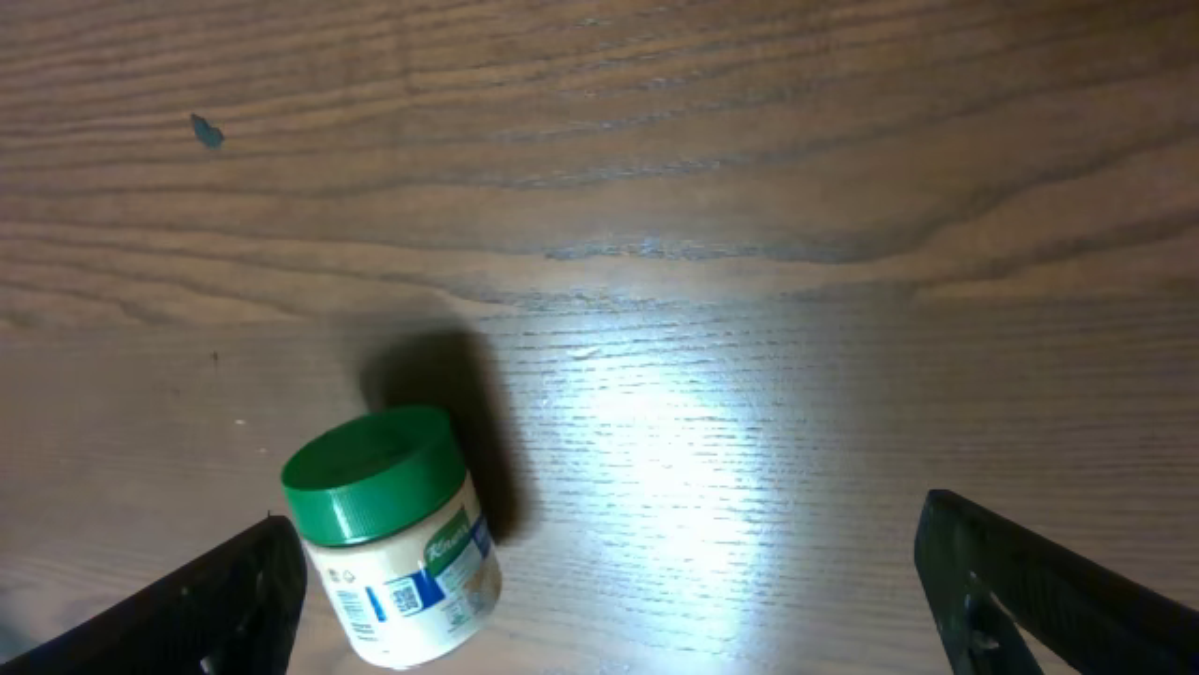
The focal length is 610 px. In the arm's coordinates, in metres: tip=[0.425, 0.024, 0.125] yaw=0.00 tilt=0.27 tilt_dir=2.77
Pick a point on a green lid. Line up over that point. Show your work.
Green lid: pixel (377, 475)
Where the gripper would land: (689, 313)
Offset right in the picture ≈ -0.097 m
Offset up in the picture ≈ -0.050 m
Picture right, in the arm's axes = (cos(yaw), sin(yaw)) = (cos(0.00), sin(0.00)) = (1.000, 0.000)
Picture up, in the arm's axes = (-sin(yaw), cos(yaw)) = (0.000, 1.000)
Move = offset right · picture right + offset up · picture up = -0.097 · (1.000, 0.000) + (-0.050) · (0.000, 1.000) = (-0.097, -0.050) m
New position = tip + move = (0.425, 0.024) + (-0.097, -0.050) = (0.328, -0.026) m
Length of the move = √((-0.097)² + (-0.050)²) = 0.109 m
Already lined up (within 0.02 m)? 0.109 ≥ 0.02, so no
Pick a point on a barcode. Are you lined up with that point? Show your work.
Barcode: pixel (347, 597)
Where the gripper would land: (689, 313)
Offset right in the picture ≈ -0.110 m
Offset up in the picture ≈ -0.098 m
Picture right, in the arm's axes = (cos(yaw), sin(yaw)) = (cos(0.00), sin(0.00)) = (1.000, 0.000)
Picture up, in the arm's axes = (-sin(yaw), cos(yaw)) = (0.000, 1.000)
Move = offset right · picture right + offset up · picture up = -0.110 · (1.000, 0.000) + (-0.098) · (0.000, 1.000) = (-0.110, -0.098) m
New position = tip + move = (0.425, 0.024) + (-0.110, -0.098) = (0.315, -0.074) m
Length of the move = √((-0.110)² + (-0.098)²) = 0.147 m
Lined up (within 0.02 m)? 0.147 ≥ 0.02, so no
